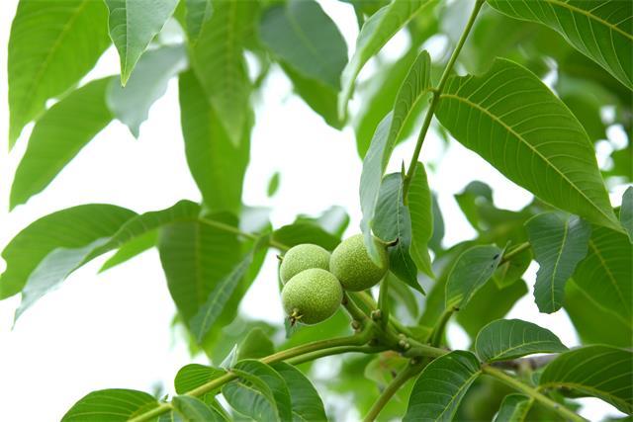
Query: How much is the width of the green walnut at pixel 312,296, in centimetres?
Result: 3.9 cm.
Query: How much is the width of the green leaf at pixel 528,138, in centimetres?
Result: 6.1 cm.
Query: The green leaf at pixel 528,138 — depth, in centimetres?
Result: 83.7 cm.
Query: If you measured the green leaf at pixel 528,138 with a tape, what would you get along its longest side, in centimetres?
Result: 15.2 cm.
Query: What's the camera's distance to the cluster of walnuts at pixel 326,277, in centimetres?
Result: 81.6 cm.
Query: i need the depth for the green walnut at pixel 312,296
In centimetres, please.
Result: 80.4 cm.
